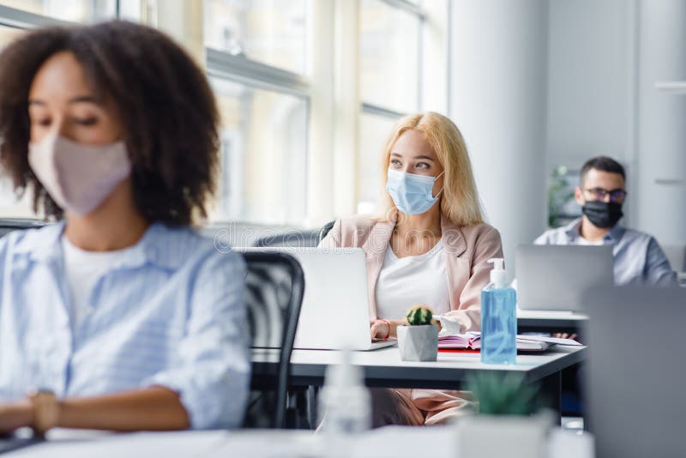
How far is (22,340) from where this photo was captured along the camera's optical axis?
1422 mm

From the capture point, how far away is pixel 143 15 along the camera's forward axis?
4.35 m

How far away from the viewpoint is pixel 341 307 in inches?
86.8

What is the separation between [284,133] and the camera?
6.22 metres

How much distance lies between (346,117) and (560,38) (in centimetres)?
303

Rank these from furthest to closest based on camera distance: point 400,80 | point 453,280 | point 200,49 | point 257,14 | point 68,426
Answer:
point 400,80 → point 257,14 → point 200,49 → point 453,280 → point 68,426

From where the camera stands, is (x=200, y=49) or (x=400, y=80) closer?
(x=200, y=49)

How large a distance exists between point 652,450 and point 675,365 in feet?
0.31

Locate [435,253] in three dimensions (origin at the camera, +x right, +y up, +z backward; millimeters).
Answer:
(270, -72, -2795)

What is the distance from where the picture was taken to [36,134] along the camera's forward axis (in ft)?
4.62

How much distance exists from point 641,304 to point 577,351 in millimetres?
1332

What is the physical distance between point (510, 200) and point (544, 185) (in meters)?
0.35

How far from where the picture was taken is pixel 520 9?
21.2 ft

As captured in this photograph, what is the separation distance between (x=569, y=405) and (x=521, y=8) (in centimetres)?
373

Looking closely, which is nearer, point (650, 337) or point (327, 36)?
point (650, 337)

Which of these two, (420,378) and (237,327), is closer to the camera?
(237,327)

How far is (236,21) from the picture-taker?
5879 mm

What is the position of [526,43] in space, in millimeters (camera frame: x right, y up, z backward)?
(1243, 1261, -6484)

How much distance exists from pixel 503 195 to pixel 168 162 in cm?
527

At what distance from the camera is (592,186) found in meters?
4.48

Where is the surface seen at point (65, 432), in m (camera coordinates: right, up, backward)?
(-0.37, -0.27, -1.26)

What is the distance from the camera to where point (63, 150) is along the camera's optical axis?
139 centimetres

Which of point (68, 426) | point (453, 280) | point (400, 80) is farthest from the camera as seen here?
point (400, 80)
